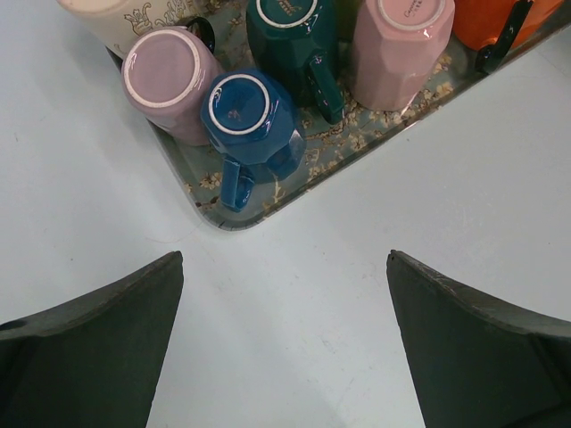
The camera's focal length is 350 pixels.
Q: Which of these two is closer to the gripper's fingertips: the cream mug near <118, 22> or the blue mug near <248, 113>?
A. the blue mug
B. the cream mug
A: A. the blue mug
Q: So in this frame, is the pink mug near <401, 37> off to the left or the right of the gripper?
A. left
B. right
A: B. right
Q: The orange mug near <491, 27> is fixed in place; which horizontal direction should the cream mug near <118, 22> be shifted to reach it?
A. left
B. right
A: B. right
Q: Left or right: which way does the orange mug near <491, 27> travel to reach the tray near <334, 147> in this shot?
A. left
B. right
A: A. left
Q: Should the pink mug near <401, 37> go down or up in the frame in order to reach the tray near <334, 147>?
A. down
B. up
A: A. down
